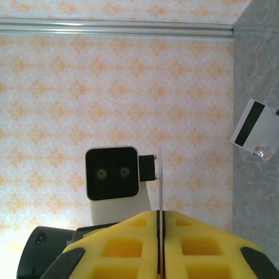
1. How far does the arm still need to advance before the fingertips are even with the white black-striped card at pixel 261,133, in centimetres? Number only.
20.0
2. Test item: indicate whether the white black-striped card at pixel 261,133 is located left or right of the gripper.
right
